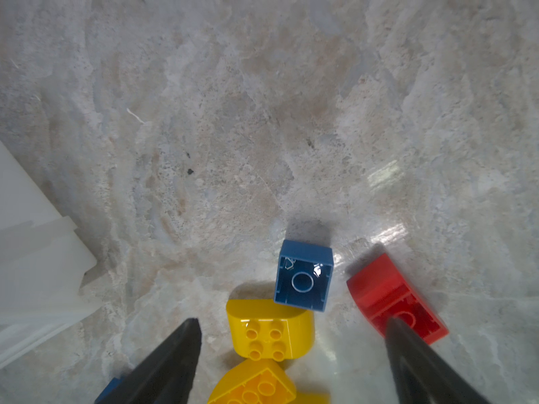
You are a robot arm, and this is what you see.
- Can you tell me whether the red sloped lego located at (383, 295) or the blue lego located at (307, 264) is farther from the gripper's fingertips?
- the red sloped lego
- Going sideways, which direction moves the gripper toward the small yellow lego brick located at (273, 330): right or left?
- left
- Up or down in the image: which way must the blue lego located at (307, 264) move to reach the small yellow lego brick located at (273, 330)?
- down
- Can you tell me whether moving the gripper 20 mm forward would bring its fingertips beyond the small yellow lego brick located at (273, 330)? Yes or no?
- no
